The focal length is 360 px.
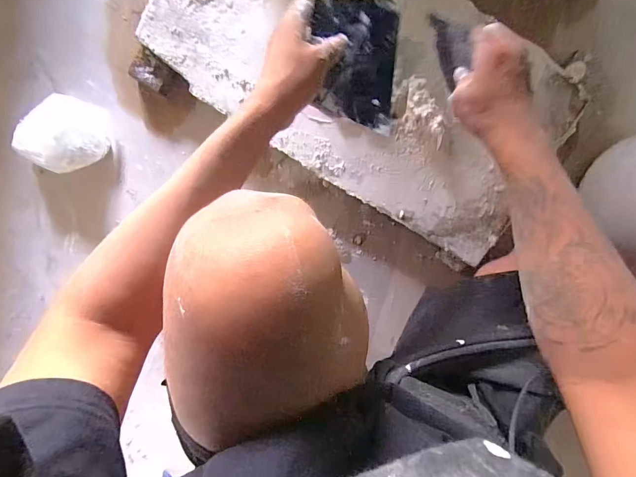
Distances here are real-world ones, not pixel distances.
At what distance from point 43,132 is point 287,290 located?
0.53m

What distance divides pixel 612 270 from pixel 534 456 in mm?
243

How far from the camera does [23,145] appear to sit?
503 millimetres

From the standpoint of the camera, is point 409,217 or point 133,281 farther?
point 409,217

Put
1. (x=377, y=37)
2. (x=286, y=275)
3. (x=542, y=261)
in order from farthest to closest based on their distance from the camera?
(x=377, y=37), (x=542, y=261), (x=286, y=275)

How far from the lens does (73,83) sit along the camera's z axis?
55.2cm

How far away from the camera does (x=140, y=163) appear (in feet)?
1.88

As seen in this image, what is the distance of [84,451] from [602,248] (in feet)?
1.31

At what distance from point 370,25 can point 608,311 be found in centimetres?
34.0

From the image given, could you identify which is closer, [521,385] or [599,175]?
[521,385]

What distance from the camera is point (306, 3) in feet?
1.13

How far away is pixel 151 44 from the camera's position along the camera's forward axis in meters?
0.51

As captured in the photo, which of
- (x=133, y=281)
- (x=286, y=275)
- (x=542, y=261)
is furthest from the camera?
(x=542, y=261)

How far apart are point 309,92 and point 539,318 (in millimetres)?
294

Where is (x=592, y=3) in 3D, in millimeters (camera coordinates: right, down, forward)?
(409, -349, 551)

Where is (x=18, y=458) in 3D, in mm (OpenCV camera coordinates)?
(-105, 77, 120)

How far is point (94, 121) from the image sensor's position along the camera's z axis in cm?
55.3

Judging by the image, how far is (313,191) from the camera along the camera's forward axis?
1.939 ft

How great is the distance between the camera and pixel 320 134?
1.753 feet

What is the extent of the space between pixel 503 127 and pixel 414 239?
27.8cm

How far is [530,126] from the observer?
13.23 inches

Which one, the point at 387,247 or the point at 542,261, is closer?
the point at 542,261

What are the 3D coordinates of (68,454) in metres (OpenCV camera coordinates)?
(-0.132, 0.115, 0.182)
